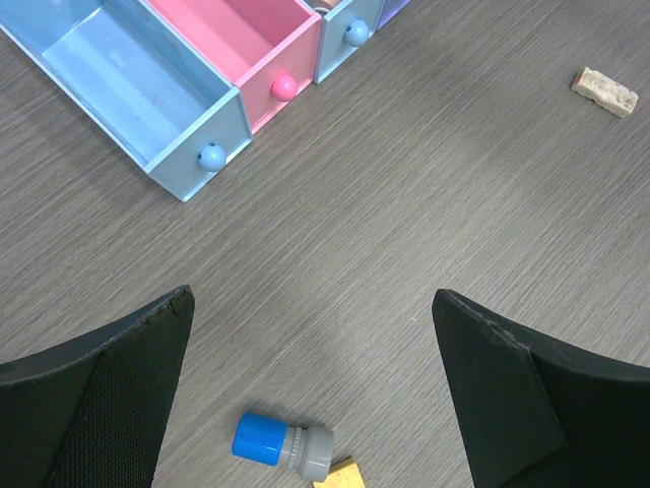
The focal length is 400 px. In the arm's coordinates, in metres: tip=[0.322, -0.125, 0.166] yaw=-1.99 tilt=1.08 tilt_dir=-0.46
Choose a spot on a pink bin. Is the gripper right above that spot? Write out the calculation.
Pink bin: at (260, 43)
Spot straight below the gripper: (303, 311)
Error right in the image ~ -0.038 m
Error up in the image ~ 0.216 m
Image right, in the arm's axes = (cos(yaw), sin(yaw)) = (cos(-1.99), sin(-1.99)) = (-0.407, -0.913)
Image up, in the arm's axes = (-sin(yaw), cos(yaw)) = (0.913, -0.407)
Move = error right * image right + error up * image up = -0.038 * (-0.407, -0.913) + 0.216 * (0.913, -0.407) = (0.213, -0.053) m
Target = tip + move = (0.322, -0.125) + (0.213, -0.053) = (0.535, -0.178) m
Length of the move = sqrt(0.213**2 + (-0.053)**2) = 0.219 m
Lined up (within 0.02 m)? 0.219 >= 0.02, so no
